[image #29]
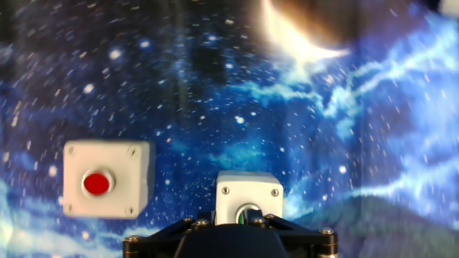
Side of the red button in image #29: left.
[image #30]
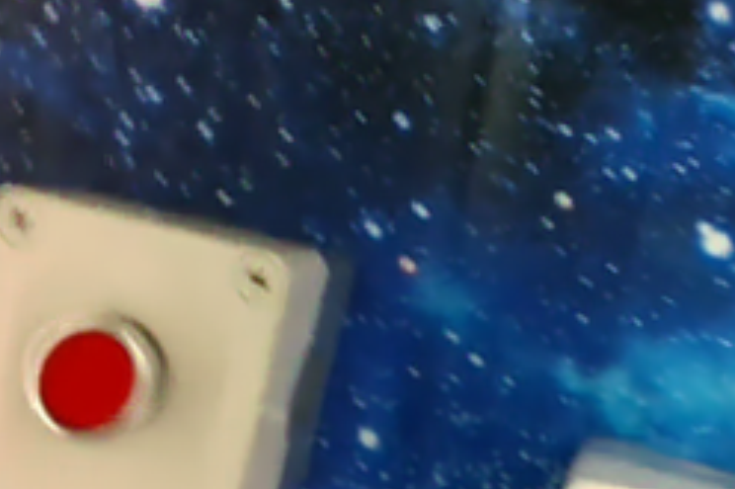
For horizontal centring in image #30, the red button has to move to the right.
